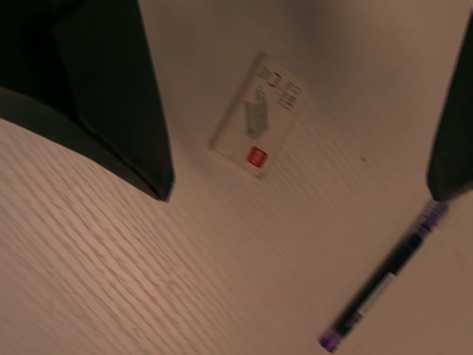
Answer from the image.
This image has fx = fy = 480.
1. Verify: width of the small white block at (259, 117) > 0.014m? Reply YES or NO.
YES.
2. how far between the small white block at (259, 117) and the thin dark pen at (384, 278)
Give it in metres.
Approximately 0.115m.
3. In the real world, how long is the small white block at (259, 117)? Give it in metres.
I'd put the small white block at (259, 117) at 0.053m.
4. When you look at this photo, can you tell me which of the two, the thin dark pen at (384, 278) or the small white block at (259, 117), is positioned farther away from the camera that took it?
It would be the thin dark pen.
